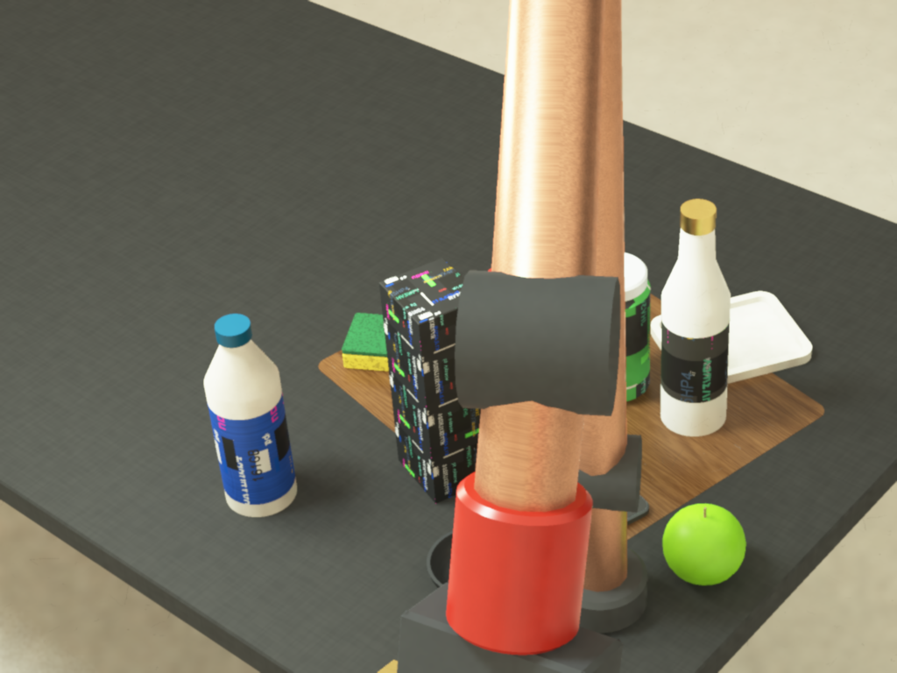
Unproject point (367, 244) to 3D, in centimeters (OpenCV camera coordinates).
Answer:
(-8.6, -9.8, 195.9)

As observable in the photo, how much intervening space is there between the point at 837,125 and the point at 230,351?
2.096 metres

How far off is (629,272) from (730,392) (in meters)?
0.164

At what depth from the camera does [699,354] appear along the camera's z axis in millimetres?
1630

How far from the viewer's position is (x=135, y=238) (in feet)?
6.542

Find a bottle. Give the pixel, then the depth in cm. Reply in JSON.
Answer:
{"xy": [695, 329], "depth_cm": 161.3}

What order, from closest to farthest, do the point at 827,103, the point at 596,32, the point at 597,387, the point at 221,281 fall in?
the point at 597,387 < the point at 596,32 < the point at 221,281 < the point at 827,103

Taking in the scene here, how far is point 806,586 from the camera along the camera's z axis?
251.8cm

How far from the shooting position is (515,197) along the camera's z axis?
82.1 centimetres

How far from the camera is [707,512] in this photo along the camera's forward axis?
1.525 meters

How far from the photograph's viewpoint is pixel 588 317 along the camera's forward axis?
0.774m

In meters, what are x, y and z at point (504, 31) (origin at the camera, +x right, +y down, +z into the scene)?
(0.113, -0.618, 3.755)

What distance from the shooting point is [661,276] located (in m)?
1.882

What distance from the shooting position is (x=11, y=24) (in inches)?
93.99

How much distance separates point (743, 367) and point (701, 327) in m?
0.152

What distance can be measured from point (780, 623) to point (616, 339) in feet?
5.729

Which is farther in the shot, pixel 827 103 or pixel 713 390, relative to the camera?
pixel 827 103

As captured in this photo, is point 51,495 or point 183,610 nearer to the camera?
point 183,610
